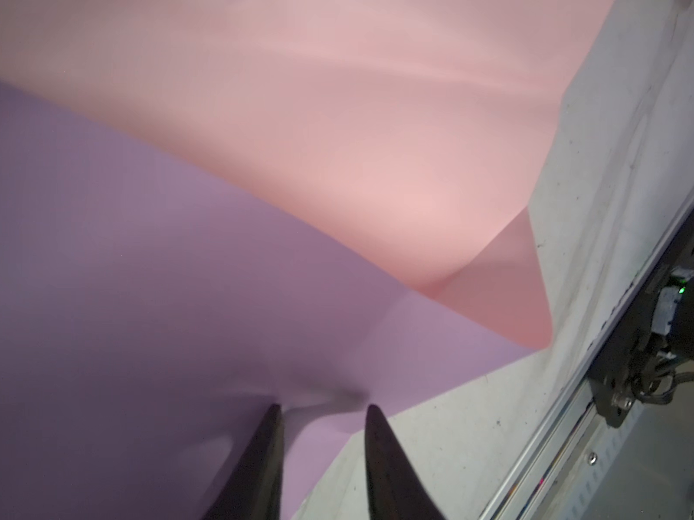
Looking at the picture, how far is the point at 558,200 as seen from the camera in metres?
0.169

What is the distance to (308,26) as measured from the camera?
0.076 m

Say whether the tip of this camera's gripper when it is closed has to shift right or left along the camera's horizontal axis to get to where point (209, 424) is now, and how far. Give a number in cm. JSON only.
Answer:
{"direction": "left", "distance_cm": 3.5}

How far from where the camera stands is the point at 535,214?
160 millimetres

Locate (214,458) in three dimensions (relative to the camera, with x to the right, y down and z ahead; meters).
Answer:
(-0.043, 0.059, 0.091)

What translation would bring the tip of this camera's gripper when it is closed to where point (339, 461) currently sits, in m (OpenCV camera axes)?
(0.004, 0.027, 0.027)

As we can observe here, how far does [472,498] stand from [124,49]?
0.789 ft

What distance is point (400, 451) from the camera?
75 mm

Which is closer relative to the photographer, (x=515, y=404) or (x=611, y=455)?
(x=515, y=404)

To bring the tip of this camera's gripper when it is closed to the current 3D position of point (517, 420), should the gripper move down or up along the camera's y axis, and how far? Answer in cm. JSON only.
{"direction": "down", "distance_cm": 4.2}

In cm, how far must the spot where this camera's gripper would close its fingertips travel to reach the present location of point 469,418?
10.2

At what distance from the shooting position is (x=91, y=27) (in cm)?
6.0

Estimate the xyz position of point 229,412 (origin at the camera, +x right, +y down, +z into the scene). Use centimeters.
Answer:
(-3.7, 4.5, 9.0)

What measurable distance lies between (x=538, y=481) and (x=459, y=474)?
98 mm

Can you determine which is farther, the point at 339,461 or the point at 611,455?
the point at 611,455

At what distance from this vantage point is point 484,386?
16.3 centimetres

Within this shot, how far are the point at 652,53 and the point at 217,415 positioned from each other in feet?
0.995

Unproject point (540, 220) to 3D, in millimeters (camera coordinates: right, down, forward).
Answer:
(102, -20, 163)

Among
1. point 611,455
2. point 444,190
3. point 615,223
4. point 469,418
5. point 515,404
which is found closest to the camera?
point 444,190

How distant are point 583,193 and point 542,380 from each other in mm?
110

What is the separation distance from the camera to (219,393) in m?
0.087

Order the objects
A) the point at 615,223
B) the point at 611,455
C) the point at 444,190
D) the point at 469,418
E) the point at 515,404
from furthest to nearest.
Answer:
the point at 611,455 → the point at 615,223 → the point at 515,404 → the point at 469,418 → the point at 444,190

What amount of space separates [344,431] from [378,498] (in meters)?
0.042

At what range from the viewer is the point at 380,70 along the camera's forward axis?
0.289 ft

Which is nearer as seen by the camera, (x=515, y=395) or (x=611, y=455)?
(x=515, y=395)

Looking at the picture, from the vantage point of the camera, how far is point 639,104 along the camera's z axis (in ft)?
0.651

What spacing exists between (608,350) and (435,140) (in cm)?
23.7
